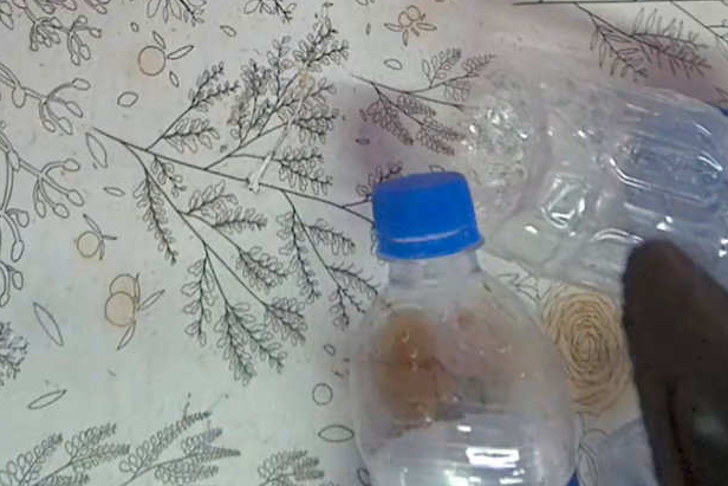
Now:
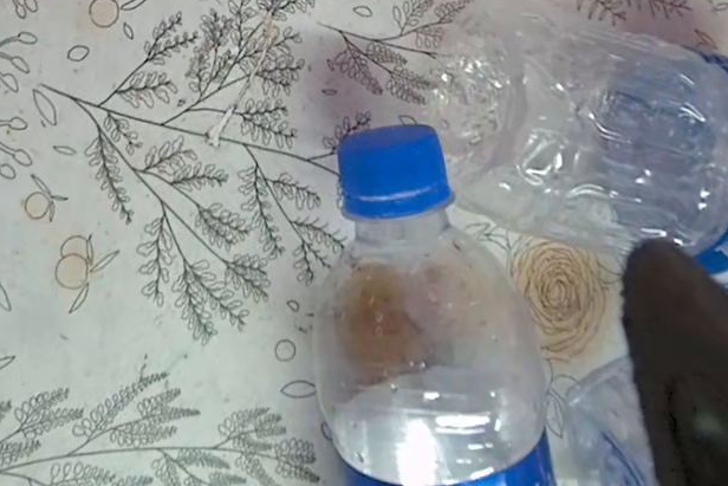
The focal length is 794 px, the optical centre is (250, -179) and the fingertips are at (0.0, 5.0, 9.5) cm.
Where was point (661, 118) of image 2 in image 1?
[680, 167]
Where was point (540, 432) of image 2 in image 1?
[571, 476]
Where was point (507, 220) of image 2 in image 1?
[535, 265]
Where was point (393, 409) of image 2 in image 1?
[429, 449]
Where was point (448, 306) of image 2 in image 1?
[479, 352]
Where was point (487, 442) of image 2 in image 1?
[518, 477]
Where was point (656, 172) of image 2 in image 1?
[677, 218]
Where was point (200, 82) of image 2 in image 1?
[240, 129]
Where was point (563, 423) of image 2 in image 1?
[596, 479]
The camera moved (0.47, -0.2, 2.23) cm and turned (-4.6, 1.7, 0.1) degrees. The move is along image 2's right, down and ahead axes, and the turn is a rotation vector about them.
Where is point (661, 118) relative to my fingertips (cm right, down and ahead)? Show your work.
Match in image 1: (680, 167)
Lens distortion: small, but non-square pixels can throw off triangulation
Depth ~ 21.8 cm
Right of the camera ~ 11.3 cm
Down from the camera ~ 7.6 cm
Offset = (right, down, depth) - fingertips = (11.3, 7.6, 21.8) - (0.0, 5.0, 9.5) = (11.3, 2.6, 12.3) cm
If I closed now, would that point be between the fingertips? no
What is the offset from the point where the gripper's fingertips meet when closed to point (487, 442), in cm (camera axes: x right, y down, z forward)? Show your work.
Match in image 1: (518, 477)
Lens distortion: small
Without the rotation = (518, 477) rotated by (4.6, -1.7, -0.1) degrees = (478, 371)
Disparity in y = 371 - 442 = -71 px
Pixels from centre = 371 - (-179) = 550 px
Depth = (focal length * move down - pixels from centre * move ahead) / disparity = (794 * (-0.2) - 550 * 2.23) / (-71) = (-158.8 - 1226.5) / (-71) = -1385.3 / (-71) = 19.5 cm
Right of the camera ~ 5.9 cm
Down from the camera ~ 14.2 cm
Offset = (right, down, depth) - fingertips = (5.9, 14.2, 19.5) - (0.0, 5.0, 9.5) = (5.9, 9.2, 10.0) cm
If I closed now, would that point be between the fingertips? no
